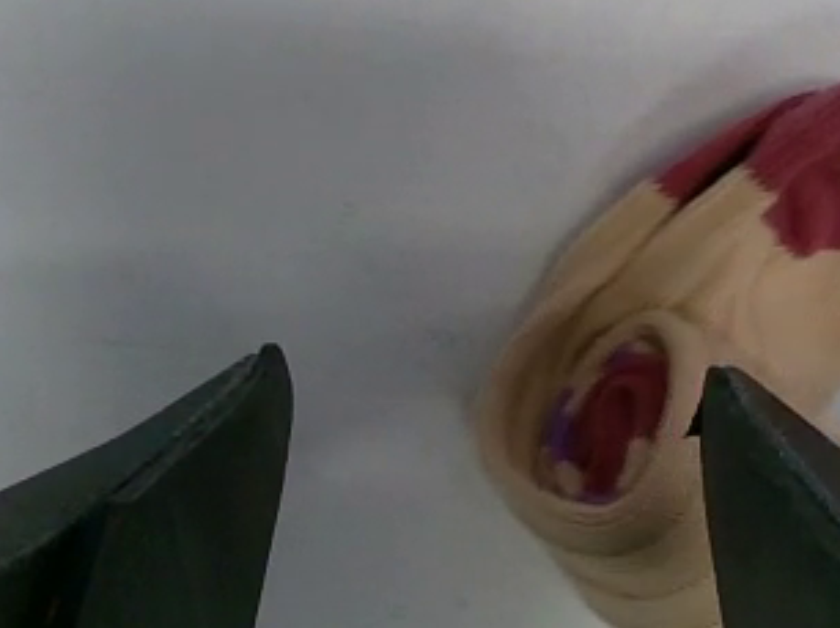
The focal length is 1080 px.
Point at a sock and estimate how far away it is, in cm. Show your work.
Position in the image: (756, 261)
Opposite edges: (582, 594), (795, 98)
Apparent span = sqrt((795 - 582)^2 + (594 - 98)^2) = 540 px
Physical span: about 10.5 cm
Distance from the camera = focal length * physical span / apparent span = 1080 * 10.5 / 540 = 21.0 cm
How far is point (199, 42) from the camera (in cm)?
17.0
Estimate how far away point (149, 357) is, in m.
0.176
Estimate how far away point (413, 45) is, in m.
0.187
